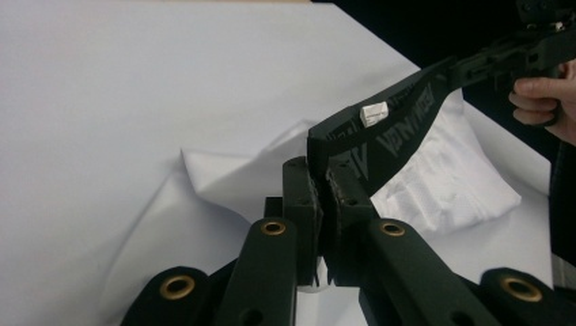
**Work out how far point column 75, row 147 is from the camera's viewpoint. No need to be exact. Don't use digits.**
eighteen centimetres

**The waistband — depth? No need to be exact. Don't use digits. Answer "None" if you can't see it.**
twenty-one centimetres

